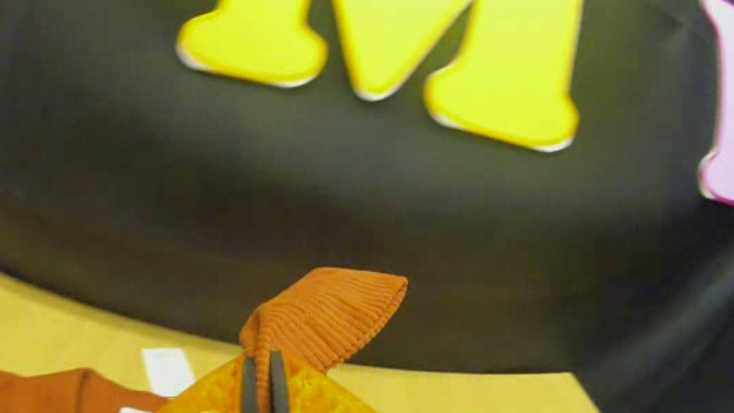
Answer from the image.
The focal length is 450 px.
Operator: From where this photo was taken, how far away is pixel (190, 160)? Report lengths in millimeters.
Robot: 360 mm
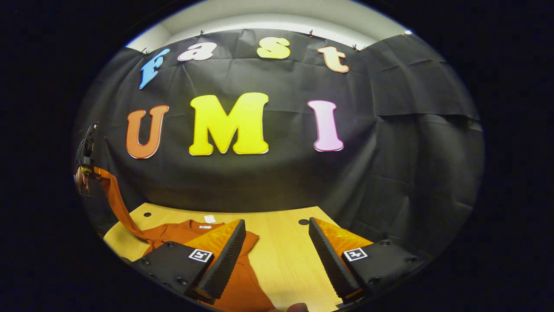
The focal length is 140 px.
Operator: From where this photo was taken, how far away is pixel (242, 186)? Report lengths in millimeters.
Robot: 620 mm
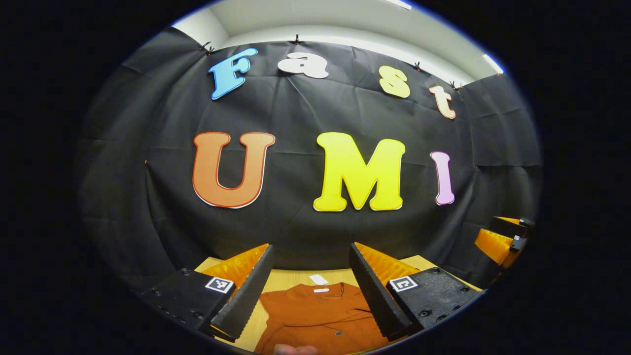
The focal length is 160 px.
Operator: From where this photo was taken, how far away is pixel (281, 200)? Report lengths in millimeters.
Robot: 519 mm
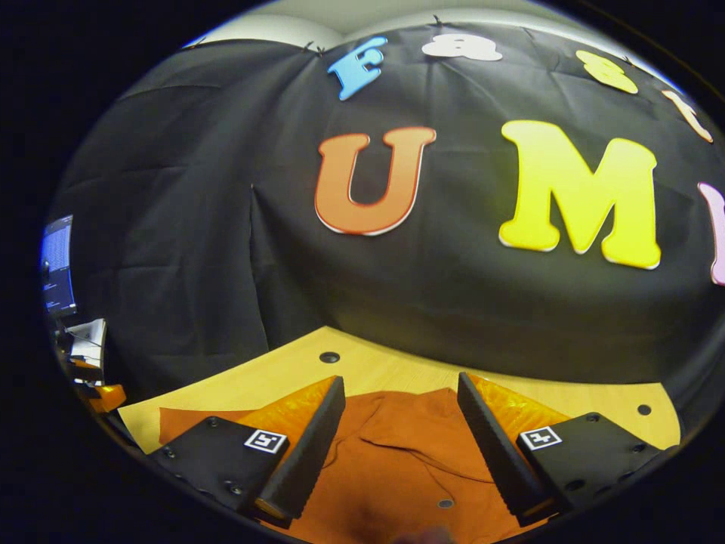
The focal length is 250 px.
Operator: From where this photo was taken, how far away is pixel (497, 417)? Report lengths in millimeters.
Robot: 78 mm
